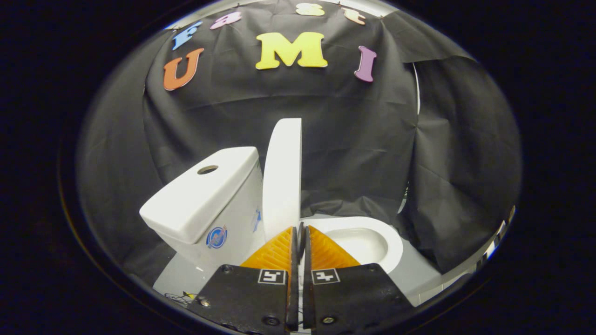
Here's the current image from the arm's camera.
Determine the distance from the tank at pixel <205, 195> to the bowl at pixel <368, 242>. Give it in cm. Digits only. 57.7
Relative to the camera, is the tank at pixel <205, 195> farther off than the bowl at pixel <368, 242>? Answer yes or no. no
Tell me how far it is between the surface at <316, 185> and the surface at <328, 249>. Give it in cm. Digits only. 99.3
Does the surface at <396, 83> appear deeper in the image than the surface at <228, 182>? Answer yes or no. yes
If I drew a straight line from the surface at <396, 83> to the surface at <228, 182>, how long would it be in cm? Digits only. 109.5
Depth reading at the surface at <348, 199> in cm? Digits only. 114.1
